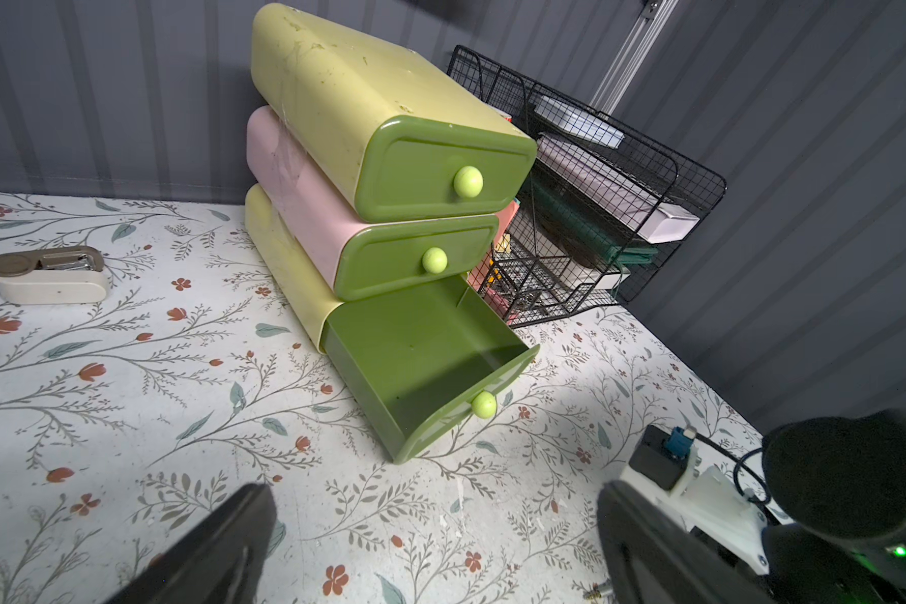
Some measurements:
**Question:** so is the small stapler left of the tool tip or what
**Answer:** yes

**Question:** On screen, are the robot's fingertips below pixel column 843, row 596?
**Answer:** No.

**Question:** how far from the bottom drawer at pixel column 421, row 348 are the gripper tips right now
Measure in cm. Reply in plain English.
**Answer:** The separation between the fingertips and the bottom drawer at pixel column 421, row 348 measures 29.5 cm.

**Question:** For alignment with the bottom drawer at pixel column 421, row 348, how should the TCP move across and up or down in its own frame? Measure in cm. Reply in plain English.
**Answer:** The alignment correction needed for the bottom drawer at pixel column 421, row 348 in the gripper's frame is 0.9 cm to the left and 13.0 cm down.

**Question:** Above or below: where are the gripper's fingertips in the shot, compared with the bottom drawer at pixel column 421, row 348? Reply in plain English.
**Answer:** The gripper's fingertips appear below the bottom drawer at pixel column 421, row 348 in the shot.

